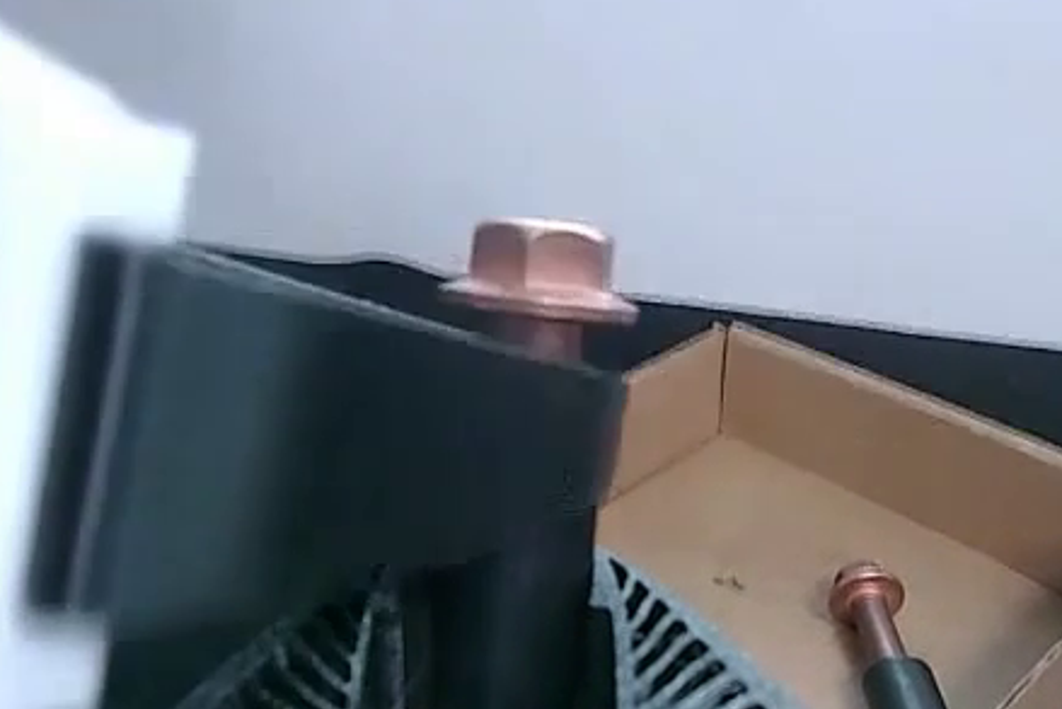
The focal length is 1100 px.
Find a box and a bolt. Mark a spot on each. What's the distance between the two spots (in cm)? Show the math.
Box: pixel (777, 463), depth ~ 39.6 cm
Bolt: pixel (864, 596), depth ~ 31.8 cm
Gap across the image ~ 3.4 cm
Depth gap = 39.6 - 31.8 = 7.8 cm
Distance = sqrt(gap across the image**2 + depth gap**2) = sqrt(3.4**2 + 7.8**2) = 8.5 cm
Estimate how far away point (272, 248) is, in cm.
59.6
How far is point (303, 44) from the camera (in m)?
0.521
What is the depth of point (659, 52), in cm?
45.5
